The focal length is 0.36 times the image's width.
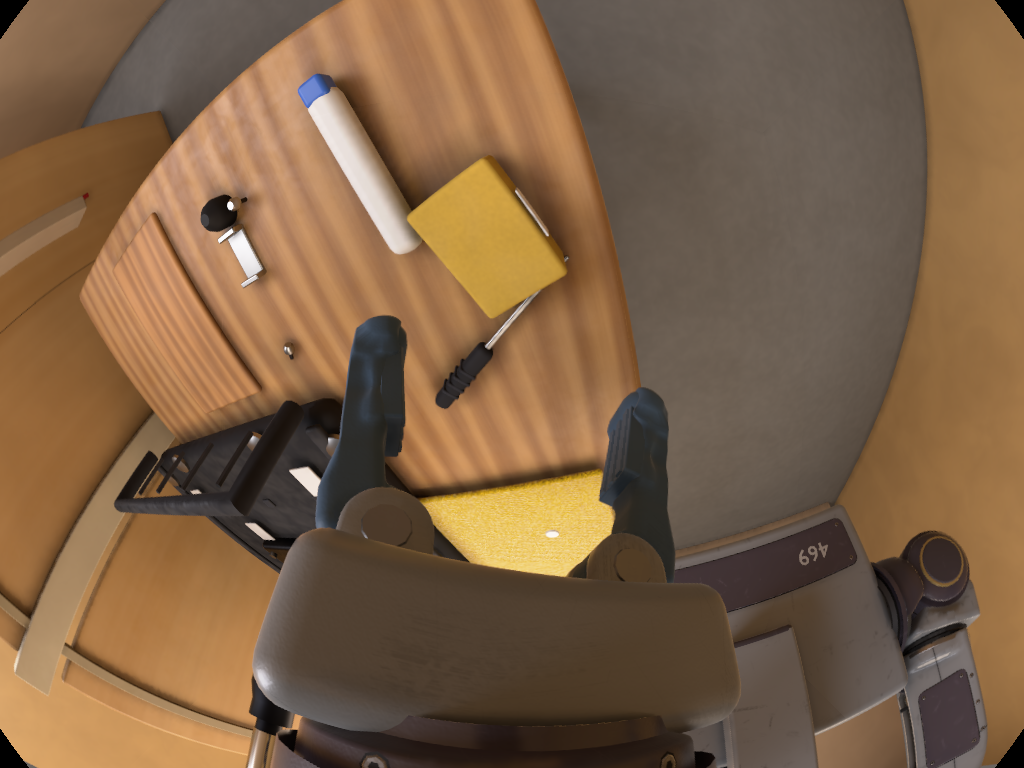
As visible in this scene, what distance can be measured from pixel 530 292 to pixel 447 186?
12.3cm

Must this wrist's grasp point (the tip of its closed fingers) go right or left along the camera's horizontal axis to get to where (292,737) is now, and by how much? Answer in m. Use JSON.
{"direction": "left", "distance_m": 0.039}

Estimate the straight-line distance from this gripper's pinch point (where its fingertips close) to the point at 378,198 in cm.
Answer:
28.2

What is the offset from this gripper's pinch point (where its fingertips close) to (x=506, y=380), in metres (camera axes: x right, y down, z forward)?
(-0.008, -0.002, 0.356)

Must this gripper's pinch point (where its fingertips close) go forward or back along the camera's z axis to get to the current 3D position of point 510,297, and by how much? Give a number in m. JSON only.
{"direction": "forward", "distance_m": 0.219}

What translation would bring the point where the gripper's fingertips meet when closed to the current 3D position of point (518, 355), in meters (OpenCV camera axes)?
(0.007, -0.033, 0.331)

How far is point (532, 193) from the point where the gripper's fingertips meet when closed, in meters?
0.282

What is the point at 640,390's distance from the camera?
0.118m

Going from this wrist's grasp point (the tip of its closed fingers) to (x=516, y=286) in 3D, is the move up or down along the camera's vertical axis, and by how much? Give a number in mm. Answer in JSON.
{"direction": "up", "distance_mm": 88}

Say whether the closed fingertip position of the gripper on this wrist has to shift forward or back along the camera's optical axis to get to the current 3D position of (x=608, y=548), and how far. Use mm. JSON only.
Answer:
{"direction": "back", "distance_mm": 52}

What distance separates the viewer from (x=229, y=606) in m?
0.771

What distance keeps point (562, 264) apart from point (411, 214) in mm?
142

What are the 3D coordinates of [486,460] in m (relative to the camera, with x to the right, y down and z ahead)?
(-0.040, 0.121, 0.579)

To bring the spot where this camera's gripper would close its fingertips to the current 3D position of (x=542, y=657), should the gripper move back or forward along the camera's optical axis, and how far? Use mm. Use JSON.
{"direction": "back", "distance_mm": 85}

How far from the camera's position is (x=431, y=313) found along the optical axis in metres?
0.423

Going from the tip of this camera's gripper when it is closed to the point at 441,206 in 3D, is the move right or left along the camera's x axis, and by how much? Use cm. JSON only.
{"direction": "left", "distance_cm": 6.2}

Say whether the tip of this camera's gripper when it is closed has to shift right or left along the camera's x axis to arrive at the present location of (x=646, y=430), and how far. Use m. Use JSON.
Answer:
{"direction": "right", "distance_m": 0.040}

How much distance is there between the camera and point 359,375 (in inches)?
3.59

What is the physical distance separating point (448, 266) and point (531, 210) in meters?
0.091

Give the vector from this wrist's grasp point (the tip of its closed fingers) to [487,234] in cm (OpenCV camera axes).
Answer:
(-2.3, -12.8, 18.2)
